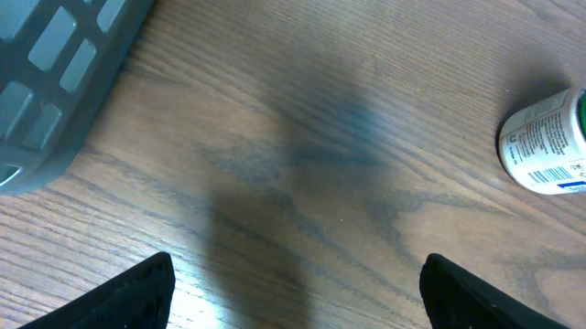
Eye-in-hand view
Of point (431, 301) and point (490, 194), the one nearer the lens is point (431, 301).
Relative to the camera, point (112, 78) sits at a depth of 19 centimeters.
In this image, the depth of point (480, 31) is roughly 24 centimeters.
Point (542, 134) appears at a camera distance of 19 centimeters.
